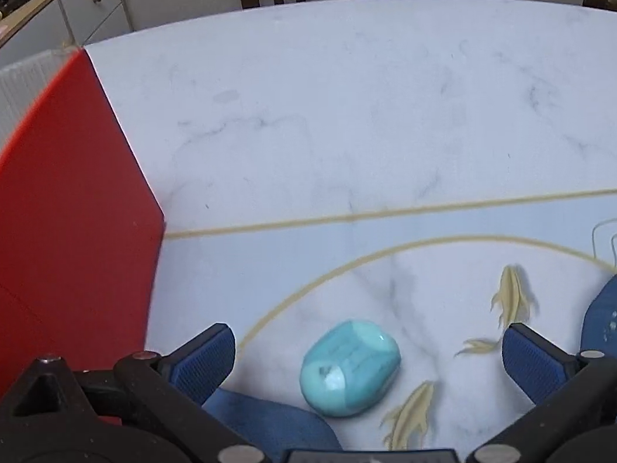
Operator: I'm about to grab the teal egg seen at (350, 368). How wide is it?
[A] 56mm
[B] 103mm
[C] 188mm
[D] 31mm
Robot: [D] 31mm
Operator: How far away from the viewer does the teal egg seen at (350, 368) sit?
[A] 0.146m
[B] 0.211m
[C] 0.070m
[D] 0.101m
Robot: [A] 0.146m
